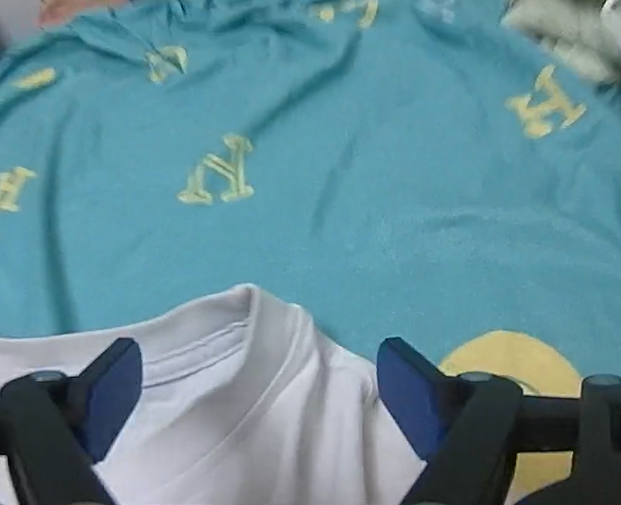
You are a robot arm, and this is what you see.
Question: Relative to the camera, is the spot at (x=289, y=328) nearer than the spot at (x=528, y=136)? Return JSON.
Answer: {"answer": true}

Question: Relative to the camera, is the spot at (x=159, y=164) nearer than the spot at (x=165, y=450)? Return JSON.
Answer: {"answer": false}

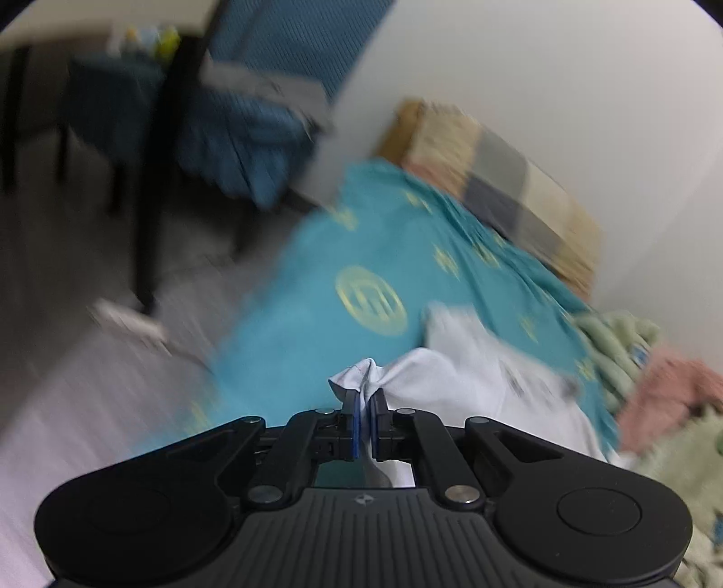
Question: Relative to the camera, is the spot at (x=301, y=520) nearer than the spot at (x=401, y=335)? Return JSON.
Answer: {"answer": true}

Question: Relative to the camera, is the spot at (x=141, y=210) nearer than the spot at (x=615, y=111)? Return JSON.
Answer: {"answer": true}

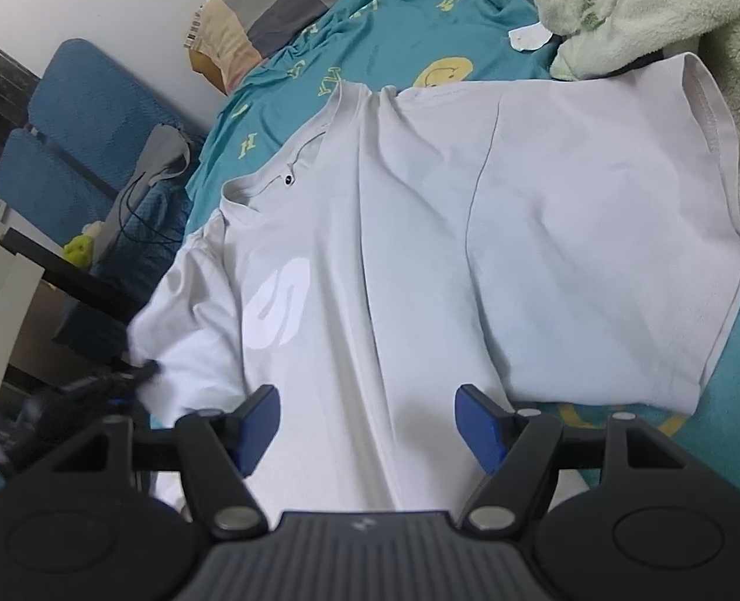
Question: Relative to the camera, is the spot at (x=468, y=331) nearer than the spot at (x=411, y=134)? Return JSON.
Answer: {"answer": true}

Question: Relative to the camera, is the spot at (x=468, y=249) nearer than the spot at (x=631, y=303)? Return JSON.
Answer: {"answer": false}

